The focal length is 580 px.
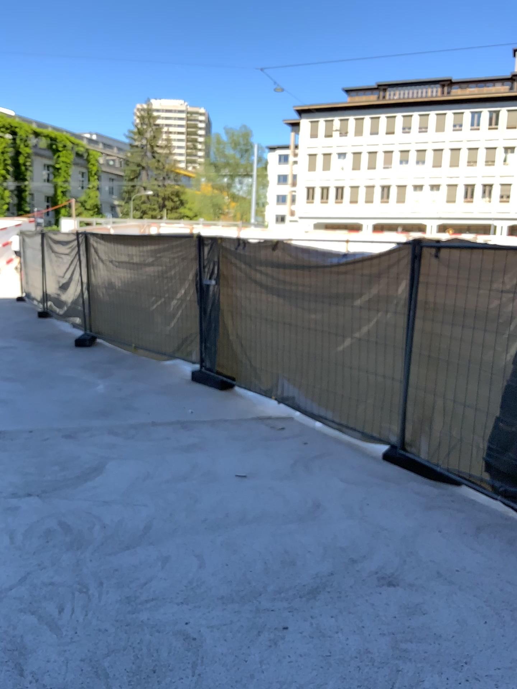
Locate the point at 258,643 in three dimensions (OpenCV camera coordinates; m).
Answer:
(0.00, 1.25, 2.41)

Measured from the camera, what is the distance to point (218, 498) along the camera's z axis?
3.97 metres

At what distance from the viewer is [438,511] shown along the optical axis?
3.89 m

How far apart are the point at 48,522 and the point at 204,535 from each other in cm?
96

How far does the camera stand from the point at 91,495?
393 centimetres

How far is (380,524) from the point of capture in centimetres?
363

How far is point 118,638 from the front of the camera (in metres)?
2.41

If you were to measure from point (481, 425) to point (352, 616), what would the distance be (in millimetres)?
2308

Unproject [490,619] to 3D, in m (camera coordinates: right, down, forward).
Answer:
(1.06, 1.27, 2.66)

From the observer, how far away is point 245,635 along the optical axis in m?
2.46

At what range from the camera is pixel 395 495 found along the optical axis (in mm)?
4156

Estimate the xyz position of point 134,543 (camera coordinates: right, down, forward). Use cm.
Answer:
(-70, 113, 324)

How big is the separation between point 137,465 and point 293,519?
4.92 feet

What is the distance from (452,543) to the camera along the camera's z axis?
134 inches

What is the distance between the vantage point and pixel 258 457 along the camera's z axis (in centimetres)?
491
